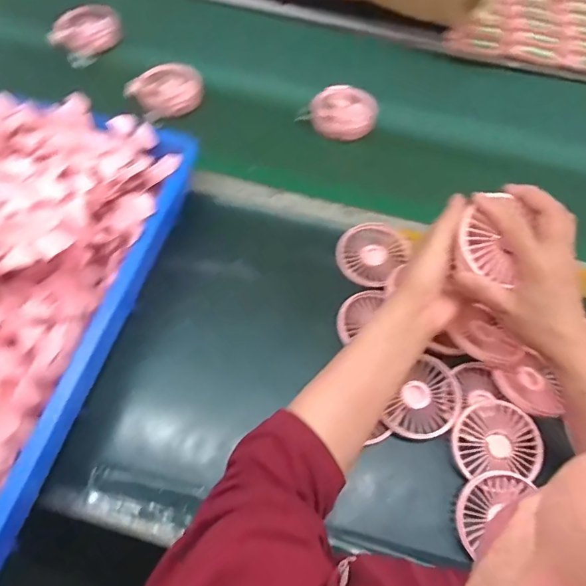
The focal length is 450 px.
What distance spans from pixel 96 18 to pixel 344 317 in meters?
0.655

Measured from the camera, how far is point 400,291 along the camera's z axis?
1.298 feet

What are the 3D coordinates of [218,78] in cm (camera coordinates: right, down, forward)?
(-14.0, -40.4, 84.2)

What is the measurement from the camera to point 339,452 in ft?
1.256

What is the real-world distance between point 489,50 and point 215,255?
620 mm

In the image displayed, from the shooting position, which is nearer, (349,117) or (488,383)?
(488,383)

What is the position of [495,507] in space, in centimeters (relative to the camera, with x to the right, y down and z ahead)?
(19.4, 20.6, 43.0)

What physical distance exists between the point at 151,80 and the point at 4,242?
1.322ft

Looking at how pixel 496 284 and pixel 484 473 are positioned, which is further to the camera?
pixel 484 473

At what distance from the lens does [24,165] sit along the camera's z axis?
0.458 metres

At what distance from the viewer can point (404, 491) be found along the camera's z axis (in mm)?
453

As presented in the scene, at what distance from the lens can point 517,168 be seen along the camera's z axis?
66.9 cm

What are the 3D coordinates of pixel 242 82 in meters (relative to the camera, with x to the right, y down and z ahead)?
(-0.096, -0.396, 0.844)

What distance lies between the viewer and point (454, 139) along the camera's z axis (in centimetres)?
80.2

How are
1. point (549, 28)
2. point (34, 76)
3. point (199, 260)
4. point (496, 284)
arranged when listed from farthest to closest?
point (549, 28)
point (34, 76)
point (199, 260)
point (496, 284)

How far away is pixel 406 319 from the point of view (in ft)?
1.301

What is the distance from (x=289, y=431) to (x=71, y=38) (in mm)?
734

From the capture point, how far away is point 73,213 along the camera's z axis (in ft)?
1.473

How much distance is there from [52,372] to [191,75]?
50.2 cm

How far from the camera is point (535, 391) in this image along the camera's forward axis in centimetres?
47.7

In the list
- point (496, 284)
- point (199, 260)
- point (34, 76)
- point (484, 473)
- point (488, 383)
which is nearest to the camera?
point (496, 284)

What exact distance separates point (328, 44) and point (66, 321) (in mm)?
706
